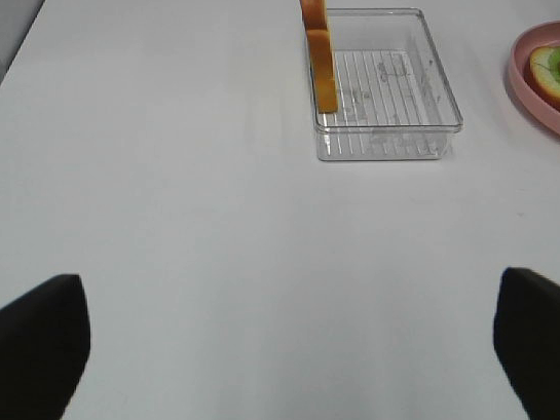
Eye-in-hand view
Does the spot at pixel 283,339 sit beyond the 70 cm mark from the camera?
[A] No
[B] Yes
[A] No
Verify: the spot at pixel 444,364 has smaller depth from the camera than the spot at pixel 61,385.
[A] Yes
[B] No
[B] No
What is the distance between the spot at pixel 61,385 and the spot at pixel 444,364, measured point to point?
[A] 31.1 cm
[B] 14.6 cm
[A] 31.1 cm
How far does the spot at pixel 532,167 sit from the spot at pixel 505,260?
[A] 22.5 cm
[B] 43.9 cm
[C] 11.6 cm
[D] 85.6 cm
[C] 11.6 cm
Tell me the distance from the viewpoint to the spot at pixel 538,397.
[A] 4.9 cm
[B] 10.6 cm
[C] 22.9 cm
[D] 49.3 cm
[B] 10.6 cm
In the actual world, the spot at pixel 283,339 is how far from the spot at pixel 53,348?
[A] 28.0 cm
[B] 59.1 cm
[A] 28.0 cm
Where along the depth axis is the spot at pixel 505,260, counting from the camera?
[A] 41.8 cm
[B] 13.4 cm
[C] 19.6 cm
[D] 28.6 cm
[A] 41.8 cm
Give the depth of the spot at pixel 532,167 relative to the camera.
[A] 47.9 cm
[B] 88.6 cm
[A] 47.9 cm
